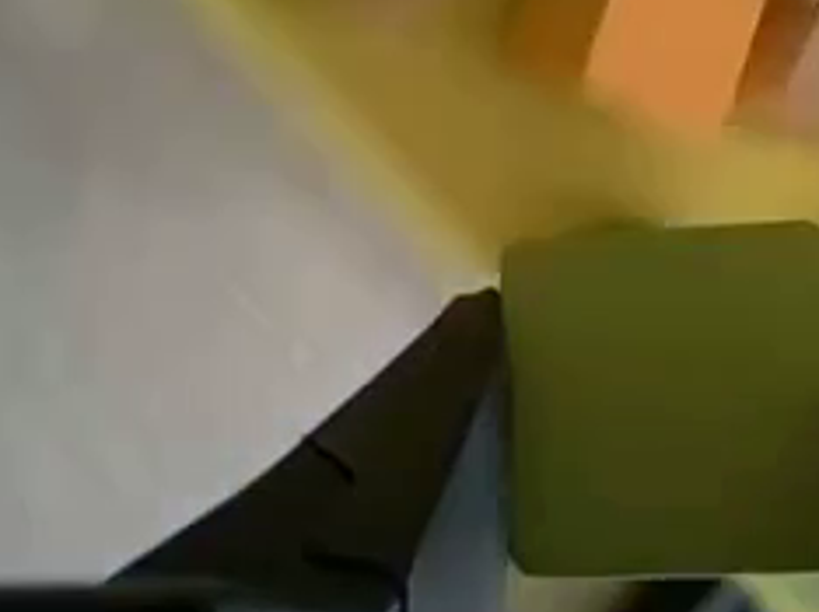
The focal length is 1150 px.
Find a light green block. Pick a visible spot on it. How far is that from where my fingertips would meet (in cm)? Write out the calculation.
Where the fingertips would meet: pixel (660, 372), depth ~ 10.9 cm
Light green block: pixel (680, 473), depth ~ 9.4 cm
Ahead = object depth - fingertip depth = 9.4 - 10.9 = -1.5 cm
Right of the fingertips ~ 0.0 cm
Down from the fingertips ~ 0.6 cm
Straight-line distance = sqrt(ahead**2 + right**2 + down**2) = sqrt((-1.5)**2 + 0.0**2 + 0.6**2) = 1.6 cm
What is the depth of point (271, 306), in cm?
19.8
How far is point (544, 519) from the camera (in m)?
0.09
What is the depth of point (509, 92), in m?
0.21
